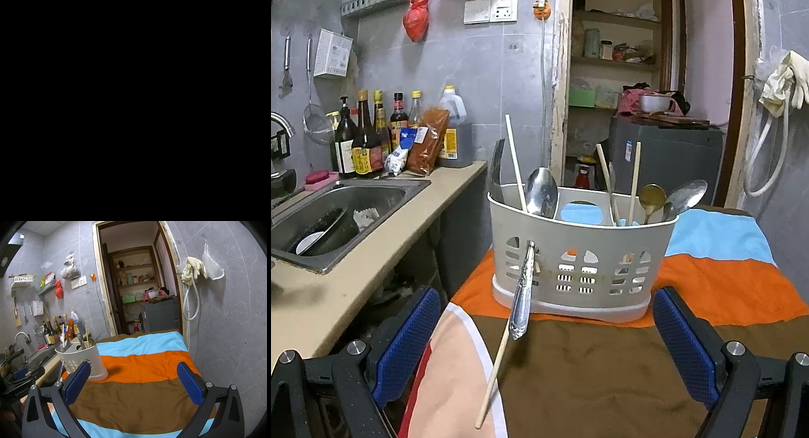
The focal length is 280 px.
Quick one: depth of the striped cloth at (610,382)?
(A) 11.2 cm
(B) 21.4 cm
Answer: (B)
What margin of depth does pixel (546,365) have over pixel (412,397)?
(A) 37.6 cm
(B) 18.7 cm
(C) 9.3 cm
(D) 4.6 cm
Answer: (D)
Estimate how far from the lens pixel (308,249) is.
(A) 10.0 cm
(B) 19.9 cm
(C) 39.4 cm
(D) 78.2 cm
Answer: (C)
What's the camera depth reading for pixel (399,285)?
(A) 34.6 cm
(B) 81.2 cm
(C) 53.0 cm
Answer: (B)
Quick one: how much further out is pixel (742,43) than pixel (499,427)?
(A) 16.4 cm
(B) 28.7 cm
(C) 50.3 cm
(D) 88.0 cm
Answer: (C)
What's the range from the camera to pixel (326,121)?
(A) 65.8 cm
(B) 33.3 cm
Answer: (A)
